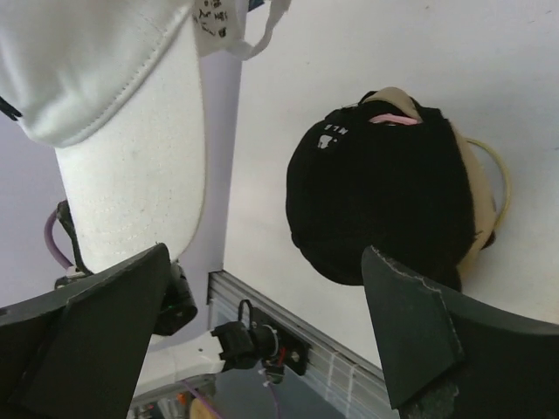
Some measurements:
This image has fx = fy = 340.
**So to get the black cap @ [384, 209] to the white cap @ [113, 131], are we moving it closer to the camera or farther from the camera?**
closer

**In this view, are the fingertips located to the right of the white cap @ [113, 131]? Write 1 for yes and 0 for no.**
1

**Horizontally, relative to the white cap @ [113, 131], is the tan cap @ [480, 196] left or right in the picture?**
right

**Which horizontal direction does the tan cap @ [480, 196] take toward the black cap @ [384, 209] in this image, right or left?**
left

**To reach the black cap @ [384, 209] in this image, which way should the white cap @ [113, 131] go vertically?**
down

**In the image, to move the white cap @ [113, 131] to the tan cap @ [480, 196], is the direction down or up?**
down

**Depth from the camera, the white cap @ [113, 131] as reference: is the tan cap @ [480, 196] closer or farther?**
farther

